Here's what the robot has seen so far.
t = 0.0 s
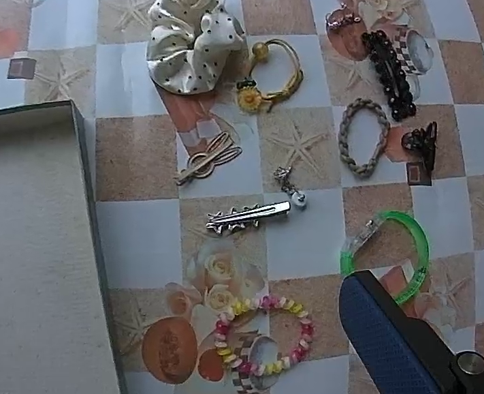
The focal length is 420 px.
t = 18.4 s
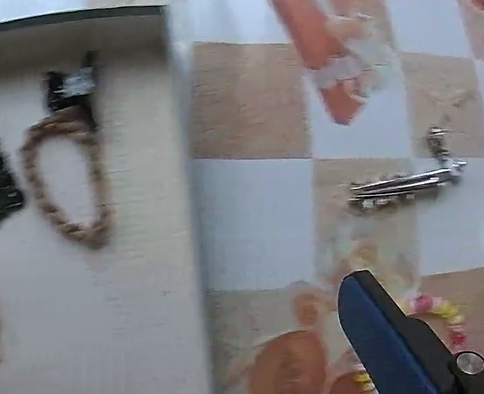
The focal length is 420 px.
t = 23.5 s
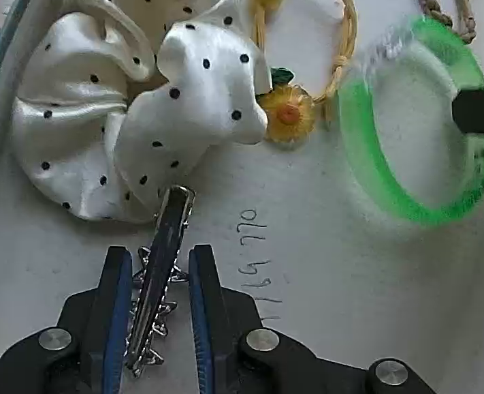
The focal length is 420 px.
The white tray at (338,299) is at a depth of 14.9cm.
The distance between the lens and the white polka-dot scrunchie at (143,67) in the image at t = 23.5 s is 10.7cm.
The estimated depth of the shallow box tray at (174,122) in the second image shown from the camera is 20.9cm.
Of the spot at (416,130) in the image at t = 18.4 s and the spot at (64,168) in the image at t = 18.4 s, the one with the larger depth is the spot at (416,130) in the image at t = 18.4 s.
